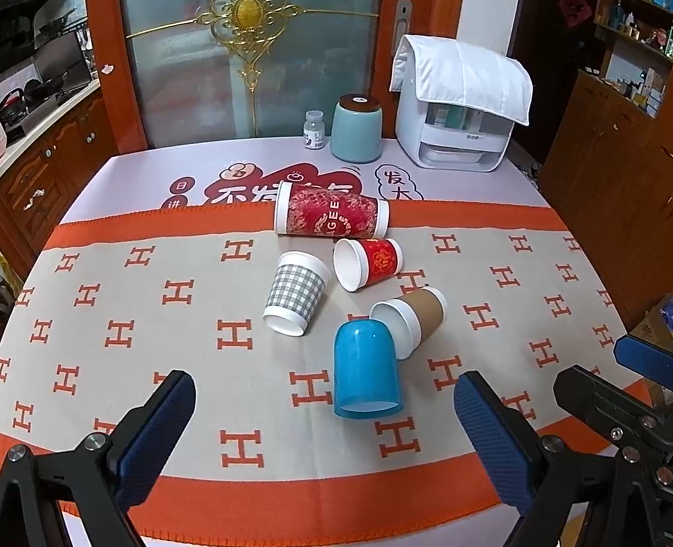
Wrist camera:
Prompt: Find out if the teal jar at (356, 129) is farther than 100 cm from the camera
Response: No

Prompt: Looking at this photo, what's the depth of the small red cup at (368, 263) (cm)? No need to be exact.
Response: It's 41 cm away.

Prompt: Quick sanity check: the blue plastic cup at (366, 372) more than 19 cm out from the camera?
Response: Yes

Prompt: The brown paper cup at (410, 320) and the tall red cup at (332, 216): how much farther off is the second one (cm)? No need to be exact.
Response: 12 cm.

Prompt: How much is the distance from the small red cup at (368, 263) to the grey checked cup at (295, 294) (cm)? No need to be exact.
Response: approx 11 cm

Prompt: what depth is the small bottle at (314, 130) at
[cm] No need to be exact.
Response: I'd say 68 cm.

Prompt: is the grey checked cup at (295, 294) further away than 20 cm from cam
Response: Yes

